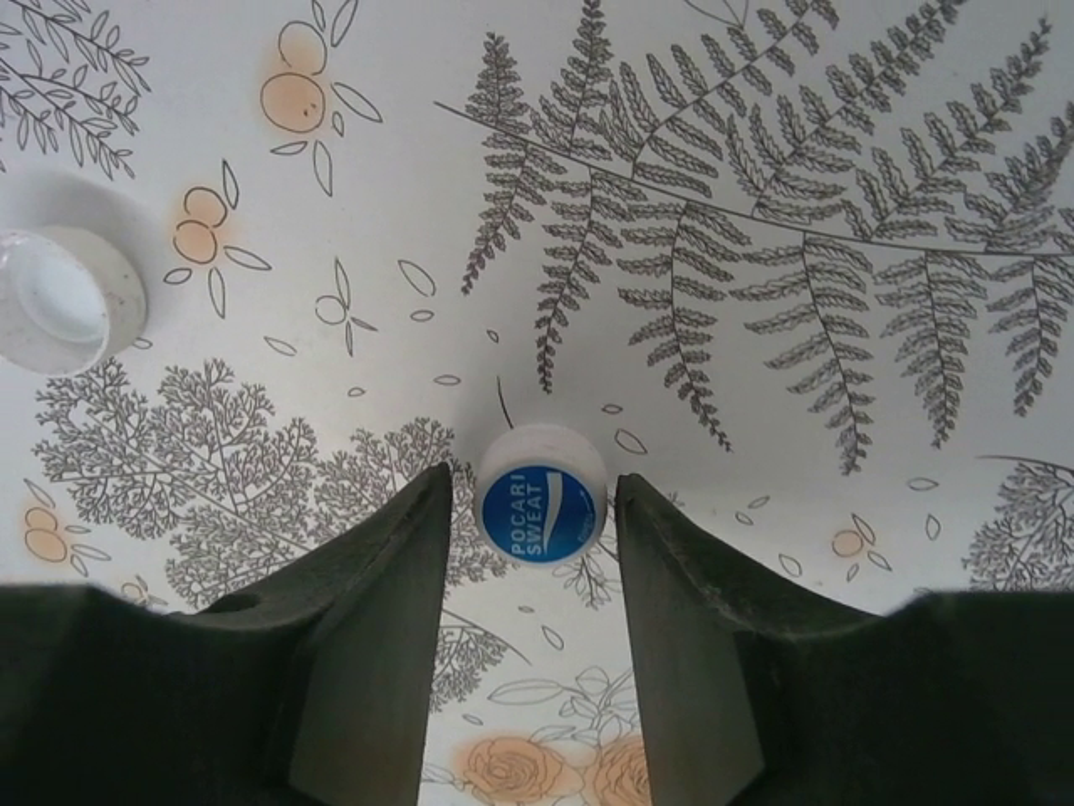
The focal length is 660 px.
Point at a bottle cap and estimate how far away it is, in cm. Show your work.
Location: (542, 477)
Edges: (541, 425), (541, 565)
Apparent size = 565 - 425 = 140 px
Physical size ≈ 3.0 cm
Depth = focal length · physical size / apparent size = 660 · 3.0 / 140 = 14.1 cm
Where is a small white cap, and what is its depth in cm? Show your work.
Location: (72, 294)
Edges: (72, 229), (72, 373)
Apparent size = 373 - 229 = 144 px
Physical size ≈ 3.0 cm
Depth = focal length · physical size / apparent size = 660 · 3.0 / 144 = 13.8 cm
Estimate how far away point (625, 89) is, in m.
0.125
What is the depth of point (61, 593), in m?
0.034
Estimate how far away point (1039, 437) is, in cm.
14.5
